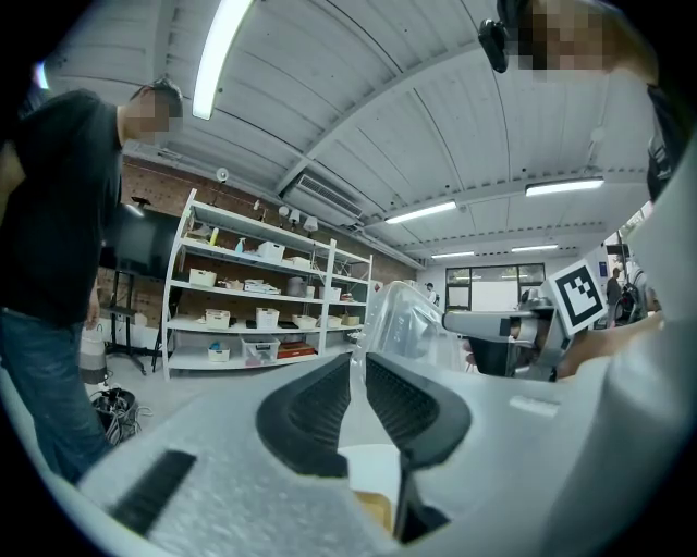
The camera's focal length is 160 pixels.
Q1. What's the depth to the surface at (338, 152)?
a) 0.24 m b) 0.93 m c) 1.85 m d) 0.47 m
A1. c) 1.85 m

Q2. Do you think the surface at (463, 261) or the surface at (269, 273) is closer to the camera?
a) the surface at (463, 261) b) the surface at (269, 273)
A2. b) the surface at (269, 273)

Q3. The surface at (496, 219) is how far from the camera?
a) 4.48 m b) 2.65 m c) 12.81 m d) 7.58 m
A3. b) 2.65 m

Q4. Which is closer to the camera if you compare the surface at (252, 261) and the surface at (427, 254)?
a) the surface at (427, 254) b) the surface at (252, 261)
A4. b) the surface at (252, 261)

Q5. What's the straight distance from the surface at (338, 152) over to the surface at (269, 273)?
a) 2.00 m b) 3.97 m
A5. a) 2.00 m

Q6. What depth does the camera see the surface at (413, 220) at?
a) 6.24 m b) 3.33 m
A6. b) 3.33 m

